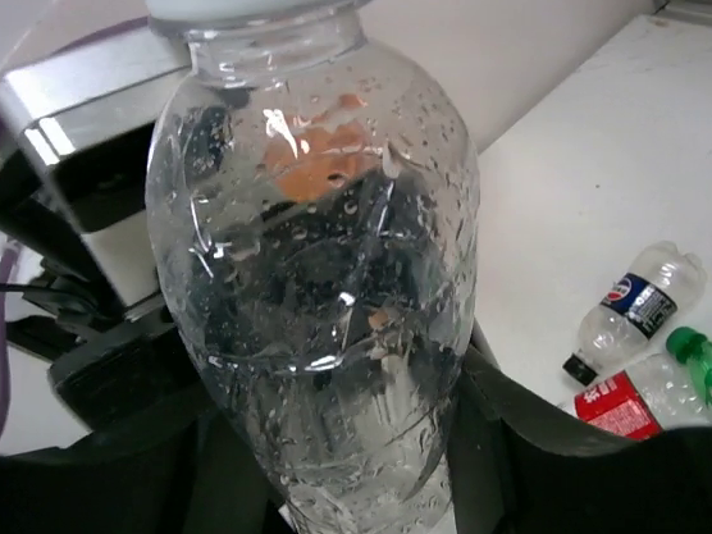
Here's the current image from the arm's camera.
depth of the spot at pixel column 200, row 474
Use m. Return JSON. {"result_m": 0.08}
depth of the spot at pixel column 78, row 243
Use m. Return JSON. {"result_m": 0.19}
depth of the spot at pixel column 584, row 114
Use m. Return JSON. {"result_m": 0.71}
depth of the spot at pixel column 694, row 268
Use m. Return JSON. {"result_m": 0.44}
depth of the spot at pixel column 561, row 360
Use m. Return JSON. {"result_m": 0.52}
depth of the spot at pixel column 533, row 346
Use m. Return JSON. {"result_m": 0.55}
